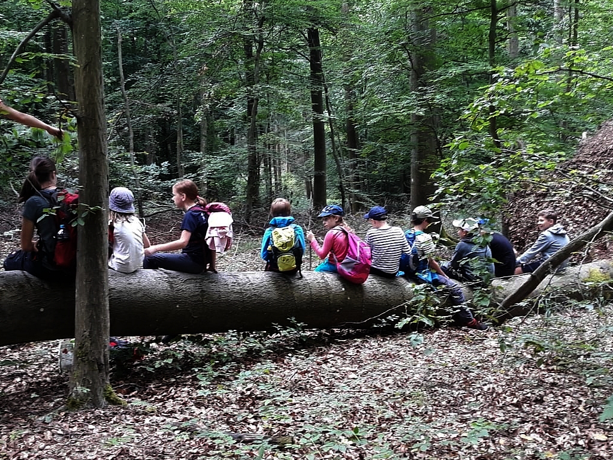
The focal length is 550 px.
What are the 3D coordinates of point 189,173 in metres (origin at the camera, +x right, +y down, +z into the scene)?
(-3.98, -1.92, 18.53)

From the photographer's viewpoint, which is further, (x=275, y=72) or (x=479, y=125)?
(x=275, y=72)

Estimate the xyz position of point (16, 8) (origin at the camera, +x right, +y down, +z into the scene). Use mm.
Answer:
(-9496, -7255, 17586)

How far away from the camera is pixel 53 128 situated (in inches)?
174

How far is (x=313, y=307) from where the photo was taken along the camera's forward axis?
6.92m

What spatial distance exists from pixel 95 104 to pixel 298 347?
12.6ft

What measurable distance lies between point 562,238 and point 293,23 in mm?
8270

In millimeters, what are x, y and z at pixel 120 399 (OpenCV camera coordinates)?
(-1661, 1507, 4851)

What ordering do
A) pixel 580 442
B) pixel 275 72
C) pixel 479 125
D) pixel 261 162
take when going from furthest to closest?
pixel 261 162, pixel 275 72, pixel 479 125, pixel 580 442

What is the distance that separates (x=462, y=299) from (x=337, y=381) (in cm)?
276

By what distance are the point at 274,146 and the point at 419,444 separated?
14.9m

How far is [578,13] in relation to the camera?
22572mm

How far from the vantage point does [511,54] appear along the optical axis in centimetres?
1544

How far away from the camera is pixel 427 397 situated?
199 inches

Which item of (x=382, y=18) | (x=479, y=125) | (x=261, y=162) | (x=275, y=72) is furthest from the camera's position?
(x=261, y=162)

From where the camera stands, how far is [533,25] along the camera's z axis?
16.1m

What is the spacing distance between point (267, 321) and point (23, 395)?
2.71 metres

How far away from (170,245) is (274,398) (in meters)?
2.13

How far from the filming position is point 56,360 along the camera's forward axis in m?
6.16

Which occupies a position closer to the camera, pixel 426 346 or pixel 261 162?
pixel 426 346

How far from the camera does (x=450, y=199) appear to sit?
578cm

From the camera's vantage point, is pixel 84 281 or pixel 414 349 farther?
pixel 414 349

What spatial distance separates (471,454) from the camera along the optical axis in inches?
156
